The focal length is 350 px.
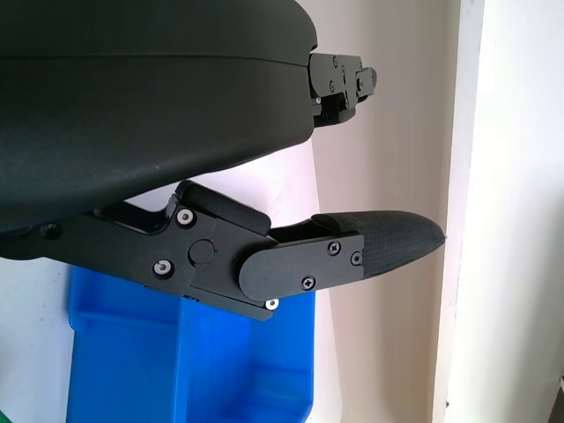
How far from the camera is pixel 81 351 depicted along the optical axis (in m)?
0.194

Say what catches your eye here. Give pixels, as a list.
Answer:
- tray (190, 369)
